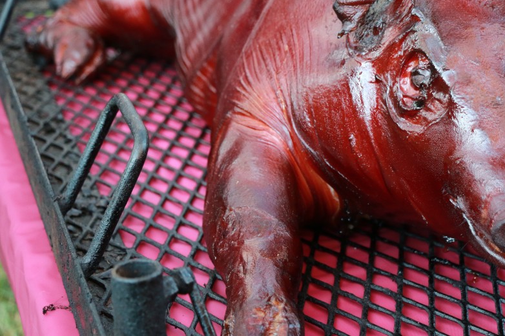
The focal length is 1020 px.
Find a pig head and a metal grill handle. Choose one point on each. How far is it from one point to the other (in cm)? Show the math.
Pig head: at (455, 97), depth ≈ 71.6 cm
Metal grill handle: at (123, 182), depth ≈ 77.3 cm
Gap across the image ≈ 25.2 cm
Depth gap = 77.3 - 71.6 = 5.7 cm
Straight-line distance = √(gap across the image² + depth gap²) = √(25.2² + 5.7²) = 25.8 cm
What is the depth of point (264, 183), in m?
0.81
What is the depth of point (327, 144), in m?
0.81
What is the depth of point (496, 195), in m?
0.69
